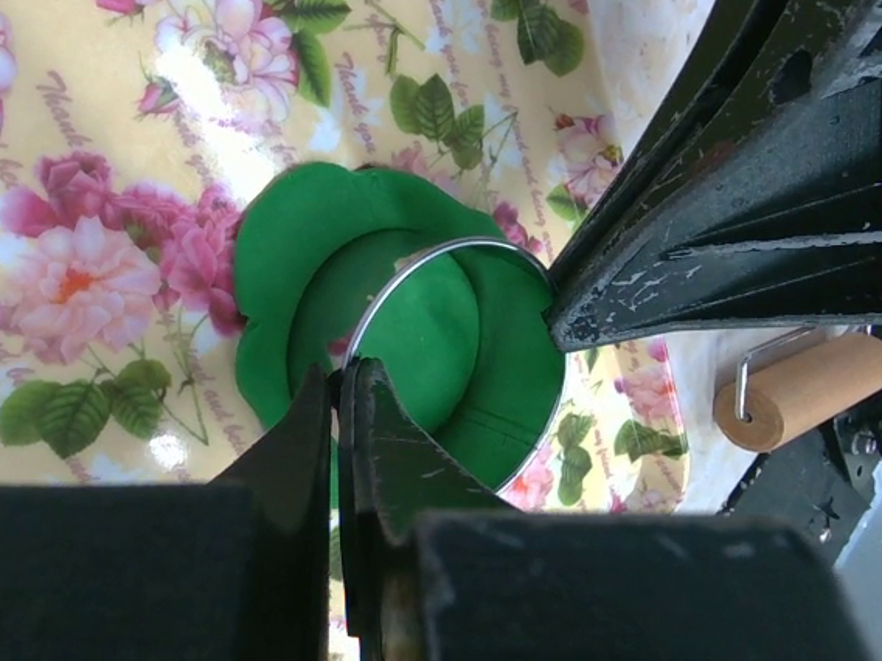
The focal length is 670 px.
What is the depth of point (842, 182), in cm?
13.7
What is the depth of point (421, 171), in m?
0.19
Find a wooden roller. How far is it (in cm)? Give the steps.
Location: (833, 374)
Opposite edges: (789, 357), (821, 421)
Size in the image = √((821 − 789)² + (421 − 357)²) = 72 px
True size ≈ 2.9 cm
Depth = focal length × true size ÷ size in the image = 670 × 2.9 ÷ 72 = 27.0 cm
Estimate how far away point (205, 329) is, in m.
0.16
